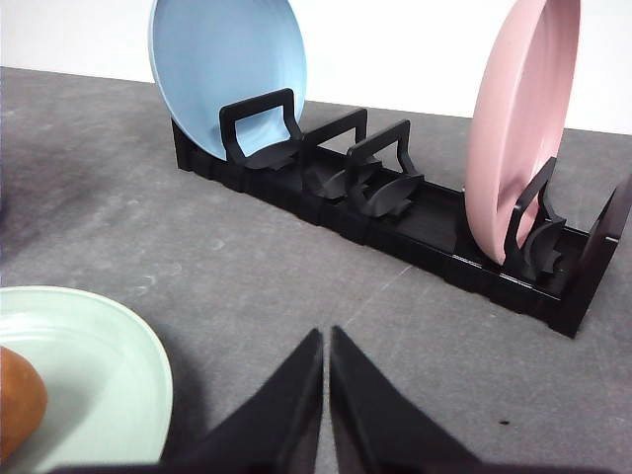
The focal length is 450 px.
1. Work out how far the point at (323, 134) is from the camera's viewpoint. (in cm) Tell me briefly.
The depth is 41.8 centimeters.
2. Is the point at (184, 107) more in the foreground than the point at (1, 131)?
yep
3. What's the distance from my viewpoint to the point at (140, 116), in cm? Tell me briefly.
It's about 61.8 centimeters away.
